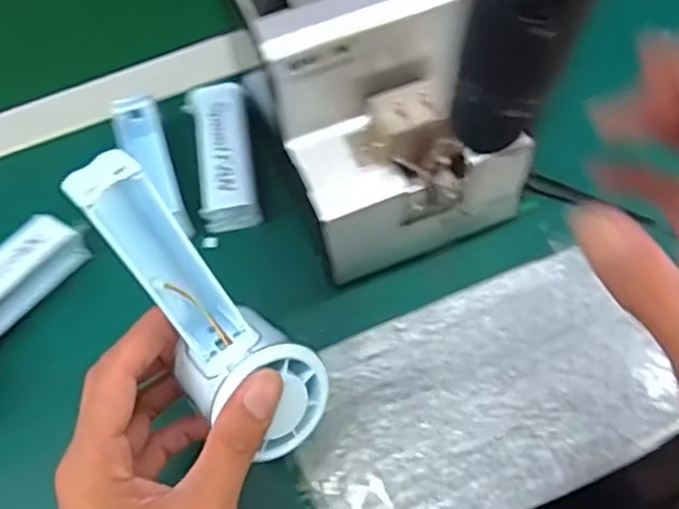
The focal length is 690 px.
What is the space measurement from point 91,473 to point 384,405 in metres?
0.158

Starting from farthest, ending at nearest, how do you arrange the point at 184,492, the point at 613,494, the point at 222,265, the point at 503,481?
the point at 613,494, the point at 222,265, the point at 503,481, the point at 184,492

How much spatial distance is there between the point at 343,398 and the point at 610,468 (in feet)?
0.471

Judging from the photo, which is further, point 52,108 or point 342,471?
point 52,108

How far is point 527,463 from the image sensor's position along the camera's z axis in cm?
35.3

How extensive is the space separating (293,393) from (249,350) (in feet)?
0.101

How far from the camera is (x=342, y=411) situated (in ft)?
1.238

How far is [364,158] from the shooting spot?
36.5 centimetres

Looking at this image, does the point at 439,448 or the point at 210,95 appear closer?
the point at 439,448

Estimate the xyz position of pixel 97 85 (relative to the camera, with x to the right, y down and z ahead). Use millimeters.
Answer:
(-199, -140, 577)

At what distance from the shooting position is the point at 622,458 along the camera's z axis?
35.2 cm

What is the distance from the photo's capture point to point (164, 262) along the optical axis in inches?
12.10

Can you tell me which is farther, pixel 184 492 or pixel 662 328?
pixel 184 492

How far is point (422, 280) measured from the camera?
1.488ft

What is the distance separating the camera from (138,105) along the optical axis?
46.4 centimetres

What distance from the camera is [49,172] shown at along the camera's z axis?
55.1 centimetres

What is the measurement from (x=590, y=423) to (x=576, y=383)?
2.2 centimetres

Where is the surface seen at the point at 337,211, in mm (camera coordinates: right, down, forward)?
(-1, -22, 352)

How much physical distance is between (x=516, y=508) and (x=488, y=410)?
0.168 feet

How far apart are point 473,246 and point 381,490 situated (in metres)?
0.167

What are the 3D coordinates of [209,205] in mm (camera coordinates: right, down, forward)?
(-80, -30, 428)

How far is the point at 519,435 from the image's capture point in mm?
362

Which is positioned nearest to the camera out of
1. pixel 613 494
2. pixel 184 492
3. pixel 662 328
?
pixel 662 328
